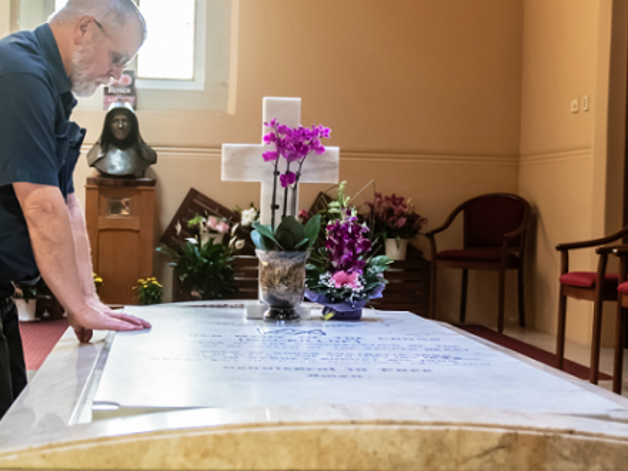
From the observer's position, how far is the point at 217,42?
5951 millimetres

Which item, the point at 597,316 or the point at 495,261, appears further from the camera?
the point at 495,261

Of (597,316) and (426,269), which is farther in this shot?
(426,269)

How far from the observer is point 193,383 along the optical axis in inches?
49.4

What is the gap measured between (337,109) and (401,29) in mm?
803

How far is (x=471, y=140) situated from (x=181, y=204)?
7.66ft

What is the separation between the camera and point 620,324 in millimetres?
3548

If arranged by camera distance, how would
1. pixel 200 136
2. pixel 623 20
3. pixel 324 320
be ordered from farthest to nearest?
pixel 200 136 → pixel 623 20 → pixel 324 320

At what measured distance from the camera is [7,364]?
156 centimetres

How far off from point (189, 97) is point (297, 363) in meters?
4.74

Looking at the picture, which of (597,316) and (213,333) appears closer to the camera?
(213,333)

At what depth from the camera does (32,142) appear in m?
1.42

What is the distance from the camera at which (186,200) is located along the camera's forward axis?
565 cm

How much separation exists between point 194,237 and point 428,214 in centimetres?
187

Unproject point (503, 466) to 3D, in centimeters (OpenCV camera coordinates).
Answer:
(25, 30, 102)

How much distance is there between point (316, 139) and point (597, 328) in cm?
207

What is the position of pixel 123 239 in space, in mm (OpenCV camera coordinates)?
(-1337, 25, 5282)

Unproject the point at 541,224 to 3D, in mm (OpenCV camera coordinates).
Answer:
(1661, -79, 5750)

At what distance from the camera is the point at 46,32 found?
5.32ft

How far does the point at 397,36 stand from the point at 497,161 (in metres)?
1.26

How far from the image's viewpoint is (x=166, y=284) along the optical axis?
5.81 meters

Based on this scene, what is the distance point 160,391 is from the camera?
1195mm

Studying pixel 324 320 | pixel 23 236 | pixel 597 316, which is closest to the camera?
pixel 23 236
